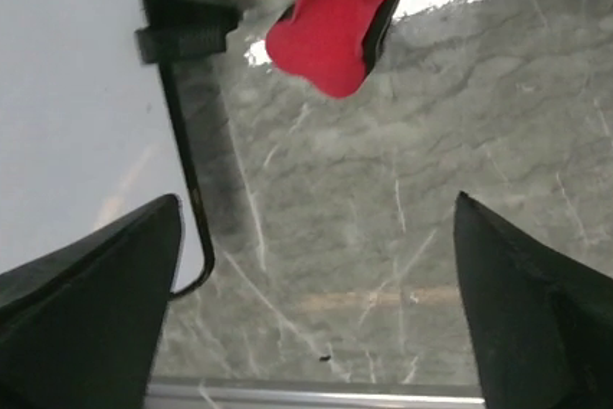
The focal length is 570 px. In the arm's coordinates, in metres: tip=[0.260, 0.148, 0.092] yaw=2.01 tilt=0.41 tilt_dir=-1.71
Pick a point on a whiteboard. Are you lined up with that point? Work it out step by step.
Whiteboard: at (17, 124)
Where the gripper would land: (398, 63)
Error right in the image: about -0.129 m
Error up in the image: about -0.018 m
Image right, in the arm's axes = (cos(yaw), sin(yaw)) = (cos(2.01), sin(2.01)) = (-0.425, 0.905)
Image up, in the arm's axes = (-sin(yaw), cos(yaw)) = (-0.905, -0.425)
Move = error right * image right + error up * image up = -0.129 * (-0.425, 0.905) + (-0.018) * (-0.905, -0.425) = (0.071, -0.109) m
Goal = tip + move = (0.260, 0.148) + (0.071, -0.109) = (0.331, 0.039) m
Distance to move = sqrt(0.071^2 + (-0.109)^2) = 0.130 m
Lined up (within 0.02 m)? 0.130 >= 0.02, so no
